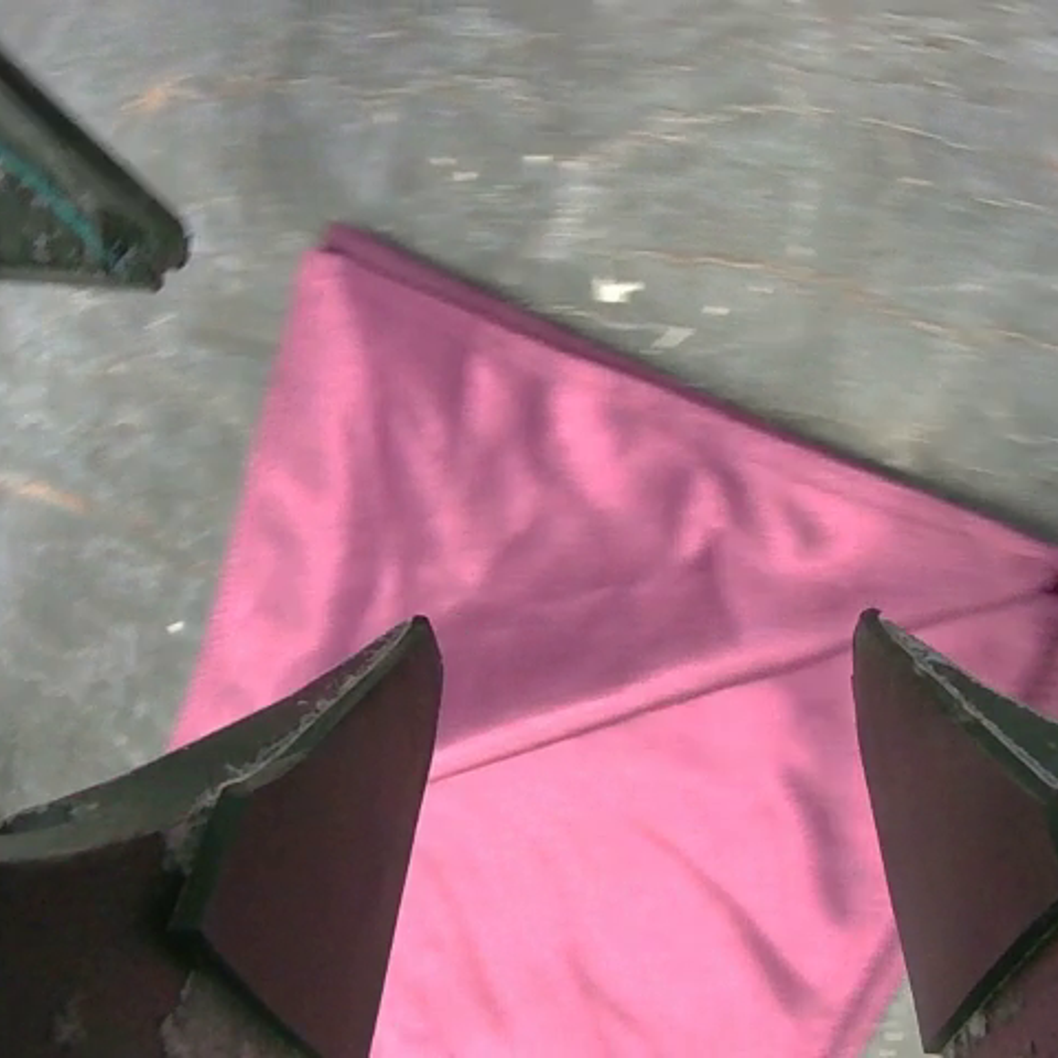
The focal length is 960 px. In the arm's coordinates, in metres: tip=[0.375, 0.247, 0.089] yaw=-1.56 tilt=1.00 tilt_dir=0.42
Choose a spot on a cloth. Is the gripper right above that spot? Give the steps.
Cloth: pixel (642, 556)
Going straight down, the gripper lands at: (833, 604)
Gap right in the picture: about -0.053 m
Gap up in the picture: about 0.011 m
Picture right, in the arm's axes = (cos(yaw), sin(yaw)) = (cos(-1.56), sin(-1.56)) = (0.011, -1.000)
Picture up, in the arm's axes = (-sin(yaw), cos(yaw)) = (1.000, 0.011)
Move = gap right * picture right + gap up * picture up = -0.053 * (0.011, -1.000) + 0.011 * (1.000, 0.011) = (0.010, 0.053) m
New position = tip + move = (0.375, 0.247) + (0.010, 0.053) = (0.385, 0.300) m
Distance to move = sqrt(0.010^2 + 0.053^2) = 0.054 m
Lined up (within 0.02 m)? 0.054 >= 0.02, so no
